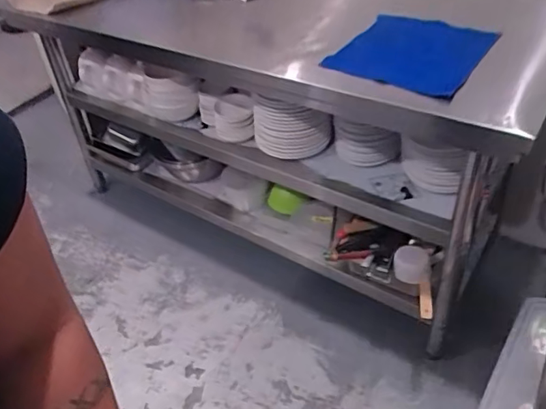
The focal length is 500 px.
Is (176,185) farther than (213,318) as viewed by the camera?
Yes

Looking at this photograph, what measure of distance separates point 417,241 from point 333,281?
0.972 ft

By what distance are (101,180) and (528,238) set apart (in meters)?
1.502

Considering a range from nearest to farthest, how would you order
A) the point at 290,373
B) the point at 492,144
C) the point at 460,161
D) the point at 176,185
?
the point at 492,144
the point at 460,161
the point at 290,373
the point at 176,185

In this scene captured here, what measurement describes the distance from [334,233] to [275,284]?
331 mm

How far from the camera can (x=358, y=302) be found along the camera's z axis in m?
1.423

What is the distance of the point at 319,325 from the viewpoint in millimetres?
1475

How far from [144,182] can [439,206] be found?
108.8 centimetres

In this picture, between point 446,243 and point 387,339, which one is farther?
point 387,339

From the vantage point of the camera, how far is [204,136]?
1451 millimetres

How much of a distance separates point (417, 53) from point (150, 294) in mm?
1102

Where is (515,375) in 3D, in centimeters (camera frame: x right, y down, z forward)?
(46.9, 33.0, 103.3)

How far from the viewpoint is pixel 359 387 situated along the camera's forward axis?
1.339m

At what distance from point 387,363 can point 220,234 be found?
0.676m

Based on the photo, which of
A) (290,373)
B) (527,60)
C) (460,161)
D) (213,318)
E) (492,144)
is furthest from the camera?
(213,318)

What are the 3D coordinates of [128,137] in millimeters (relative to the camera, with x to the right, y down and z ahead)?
(-522, -242, 1749)

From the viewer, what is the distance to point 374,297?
1378mm

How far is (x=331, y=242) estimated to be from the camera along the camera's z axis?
1.390 meters

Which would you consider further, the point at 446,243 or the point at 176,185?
the point at 176,185

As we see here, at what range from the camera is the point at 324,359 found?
1396 millimetres

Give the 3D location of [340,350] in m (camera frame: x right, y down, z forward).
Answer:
(0.181, 0.395, 1.413)

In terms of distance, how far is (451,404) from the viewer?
1276 millimetres

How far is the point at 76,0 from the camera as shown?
1.497 m
